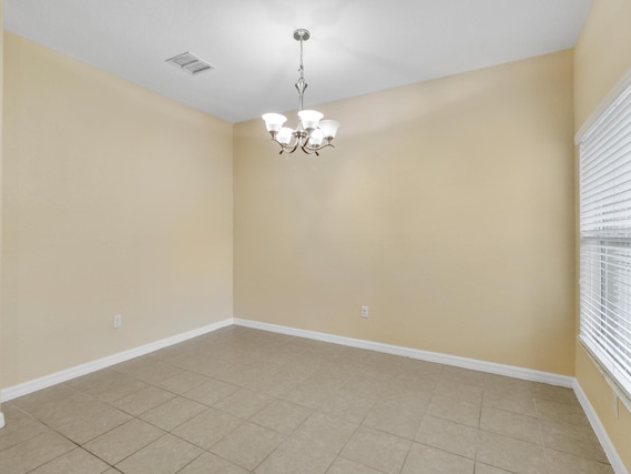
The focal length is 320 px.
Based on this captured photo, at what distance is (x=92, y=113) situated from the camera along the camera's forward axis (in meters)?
3.00

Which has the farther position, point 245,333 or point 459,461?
point 245,333

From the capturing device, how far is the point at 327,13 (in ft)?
7.56

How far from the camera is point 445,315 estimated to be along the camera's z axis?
10.5 feet

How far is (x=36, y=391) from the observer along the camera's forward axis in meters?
2.59

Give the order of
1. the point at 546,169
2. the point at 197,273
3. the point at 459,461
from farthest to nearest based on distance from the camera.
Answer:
the point at 197,273, the point at 546,169, the point at 459,461

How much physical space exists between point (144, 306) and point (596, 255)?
13.2 ft

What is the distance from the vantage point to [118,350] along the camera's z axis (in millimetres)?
3201

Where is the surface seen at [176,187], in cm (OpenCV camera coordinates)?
(-164, -59, 380)

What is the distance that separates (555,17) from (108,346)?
15.2 feet

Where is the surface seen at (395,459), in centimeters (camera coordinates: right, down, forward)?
(46, 127, 185)

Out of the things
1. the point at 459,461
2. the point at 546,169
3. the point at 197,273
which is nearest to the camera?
the point at 459,461

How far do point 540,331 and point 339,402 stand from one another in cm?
186

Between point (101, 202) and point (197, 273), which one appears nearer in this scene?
point (101, 202)

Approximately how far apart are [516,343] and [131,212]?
3920 millimetres

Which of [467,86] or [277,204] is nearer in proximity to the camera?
[467,86]

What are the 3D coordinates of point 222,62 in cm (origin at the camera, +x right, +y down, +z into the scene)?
(-86, -160, 295)

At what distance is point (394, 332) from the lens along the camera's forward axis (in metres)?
3.44

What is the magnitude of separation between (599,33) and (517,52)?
0.77 metres

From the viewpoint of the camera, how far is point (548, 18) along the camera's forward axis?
2332 mm

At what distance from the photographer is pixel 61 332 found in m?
2.79

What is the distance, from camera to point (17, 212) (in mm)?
2523

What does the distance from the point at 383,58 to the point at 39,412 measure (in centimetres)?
387
